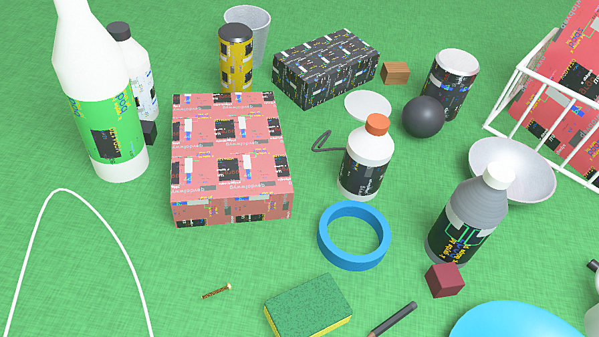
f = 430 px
how far away is the box located at <323, 68> from the camera in this shot
(in inches) Return JSON. Answer: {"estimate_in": 28.8}
Which is closer to the camera if you compare the coaster located at <366, 104> and pixel <366, 218>? Return JSON. Answer: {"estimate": "pixel <366, 218>"}
Let me know whether the can located at <235, 57> is farther from the camera than 20 in. Return JSON. Answer: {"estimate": true}
how far is the box located at <323, 68> from the coaster located at <366, 104> in real life
(in inches) Return JSON. Answer: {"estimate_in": 4.1}
How far is it from the bottle located at <470, 216> over to the can located at <235, 57> (inches)? Return JSON. Answer: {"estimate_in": 16.0}
